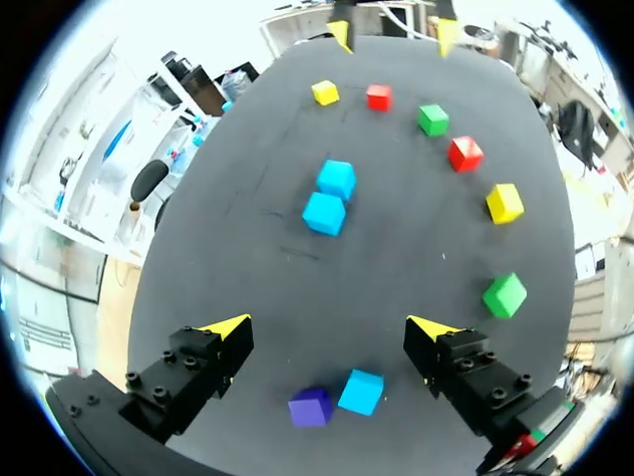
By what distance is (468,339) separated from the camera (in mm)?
57

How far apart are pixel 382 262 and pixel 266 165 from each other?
0.21 metres

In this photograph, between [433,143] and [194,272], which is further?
[194,272]

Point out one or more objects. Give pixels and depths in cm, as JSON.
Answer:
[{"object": "purple cube", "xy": [311, 407], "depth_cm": 14.0}, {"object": "blue cube", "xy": [361, 392], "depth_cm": 13.5}]

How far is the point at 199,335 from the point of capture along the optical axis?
69 mm

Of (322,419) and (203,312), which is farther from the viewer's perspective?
(203,312)

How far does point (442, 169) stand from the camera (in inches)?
8.28

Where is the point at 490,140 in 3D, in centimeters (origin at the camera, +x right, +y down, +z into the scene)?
(24.6, -14.4, 20.3)

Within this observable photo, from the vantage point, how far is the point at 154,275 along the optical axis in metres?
0.29

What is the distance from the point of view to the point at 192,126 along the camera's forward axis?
128.0 cm

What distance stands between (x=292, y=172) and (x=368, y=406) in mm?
273

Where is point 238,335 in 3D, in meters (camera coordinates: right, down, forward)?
(-0.038, 0.047, 0.089)

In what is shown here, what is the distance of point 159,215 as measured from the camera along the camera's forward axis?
3.181ft

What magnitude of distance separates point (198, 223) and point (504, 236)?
16.09 inches

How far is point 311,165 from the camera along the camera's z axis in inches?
10.32

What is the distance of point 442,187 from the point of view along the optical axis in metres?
0.20

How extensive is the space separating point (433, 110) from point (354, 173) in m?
0.14
